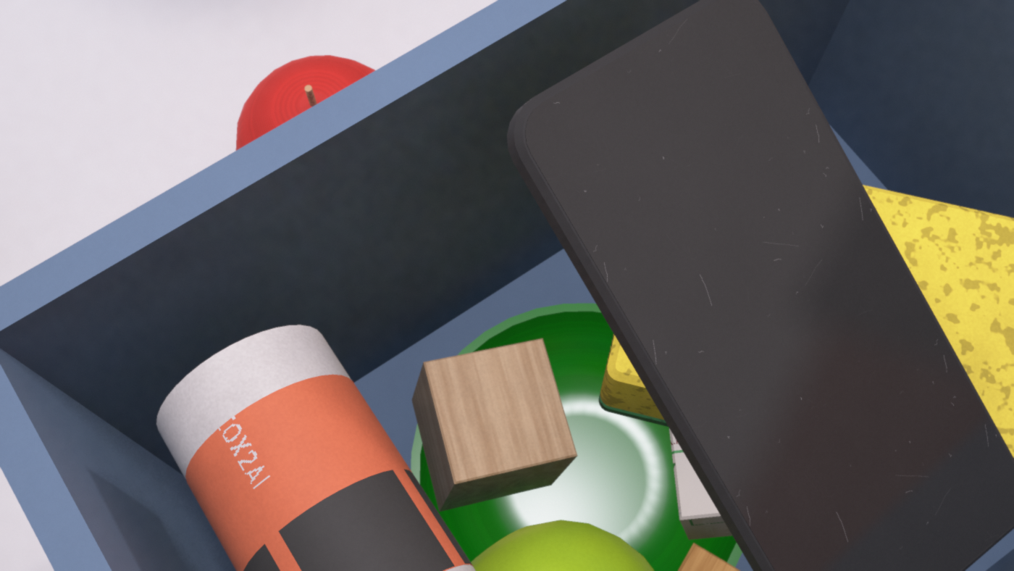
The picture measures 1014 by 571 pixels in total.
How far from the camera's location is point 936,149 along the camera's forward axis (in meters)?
0.390

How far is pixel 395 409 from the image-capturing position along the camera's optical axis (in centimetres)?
39.9

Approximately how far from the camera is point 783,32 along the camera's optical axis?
372 mm

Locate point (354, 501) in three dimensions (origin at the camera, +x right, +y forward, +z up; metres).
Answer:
(-0.032, 0.231, -0.046)

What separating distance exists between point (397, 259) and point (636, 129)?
0.114 metres

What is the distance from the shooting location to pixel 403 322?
0.382 m

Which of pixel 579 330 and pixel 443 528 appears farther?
pixel 579 330

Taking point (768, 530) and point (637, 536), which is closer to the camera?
point (768, 530)

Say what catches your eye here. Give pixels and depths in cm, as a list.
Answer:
- block (492, 424): 33.2 cm

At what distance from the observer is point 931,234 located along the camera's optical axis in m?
0.292

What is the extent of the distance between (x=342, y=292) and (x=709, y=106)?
132 millimetres

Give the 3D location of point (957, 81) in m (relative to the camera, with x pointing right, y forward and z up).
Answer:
(0.148, 0.360, 0.067)

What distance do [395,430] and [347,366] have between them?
3.1cm

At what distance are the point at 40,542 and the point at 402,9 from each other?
0.992 feet

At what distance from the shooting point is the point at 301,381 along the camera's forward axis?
244 millimetres

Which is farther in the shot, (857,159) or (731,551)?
(857,159)

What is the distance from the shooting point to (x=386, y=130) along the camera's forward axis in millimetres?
263

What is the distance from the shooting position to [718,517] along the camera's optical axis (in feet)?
1.064
